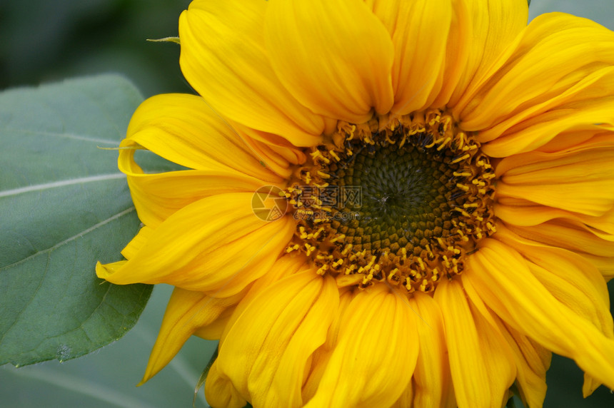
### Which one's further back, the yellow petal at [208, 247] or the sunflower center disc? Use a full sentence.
When the yellow petal at [208, 247] and the sunflower center disc are compared by camera distance, the farther is the sunflower center disc.

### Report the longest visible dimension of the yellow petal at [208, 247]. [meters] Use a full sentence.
Judging from the image, the yellow petal at [208, 247] is about 0.051 m long.

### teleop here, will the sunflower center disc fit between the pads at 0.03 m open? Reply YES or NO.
NO

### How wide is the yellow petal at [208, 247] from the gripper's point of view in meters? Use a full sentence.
From the image, the width of the yellow petal at [208, 247] is estimated at 0.025 m.

